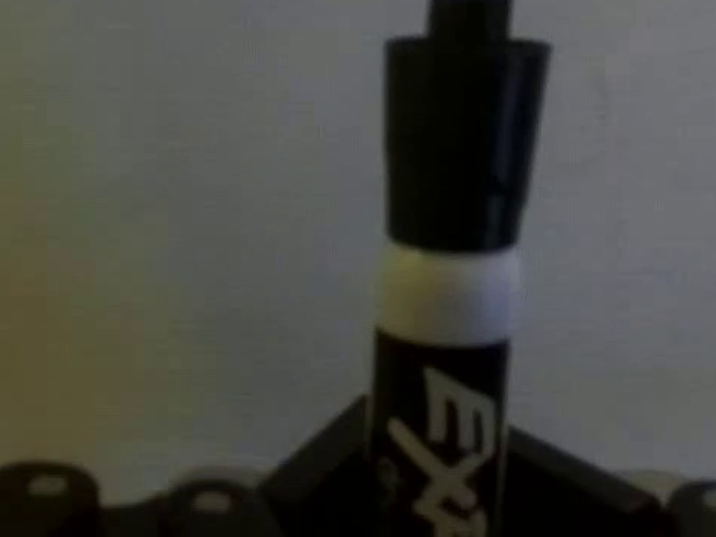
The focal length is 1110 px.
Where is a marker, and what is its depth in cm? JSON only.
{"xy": [451, 299], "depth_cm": 12.7}
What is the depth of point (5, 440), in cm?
18.8
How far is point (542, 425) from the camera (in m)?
0.184
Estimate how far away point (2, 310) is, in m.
0.185
